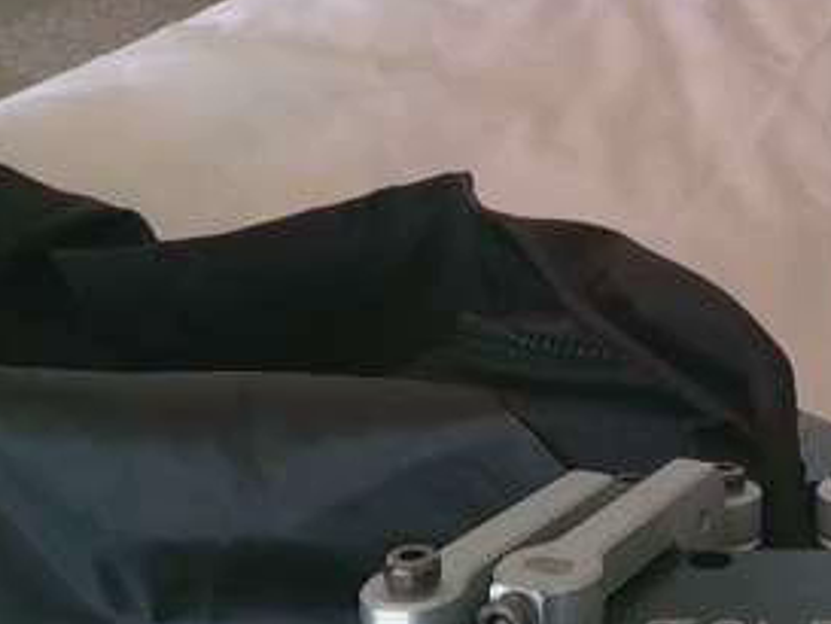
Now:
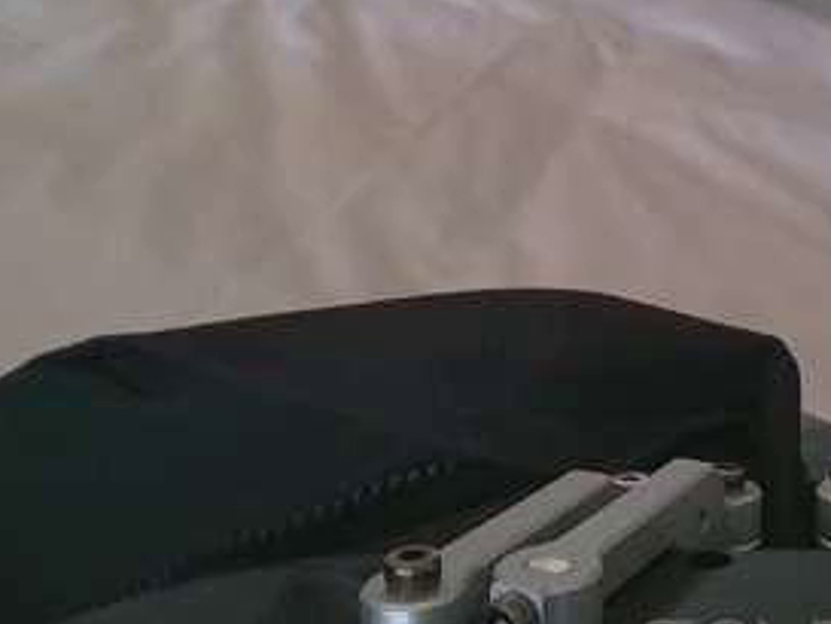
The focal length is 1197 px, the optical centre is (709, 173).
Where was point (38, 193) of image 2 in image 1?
[519, 145]
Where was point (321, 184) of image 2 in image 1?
[730, 121]
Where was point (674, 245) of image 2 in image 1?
out of view
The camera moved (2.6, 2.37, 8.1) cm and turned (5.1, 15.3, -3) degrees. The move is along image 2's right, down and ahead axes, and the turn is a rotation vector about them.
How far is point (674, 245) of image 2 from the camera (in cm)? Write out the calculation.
Match in image 1: out of view, so can't triangulate
Depth ~ 71.2 cm
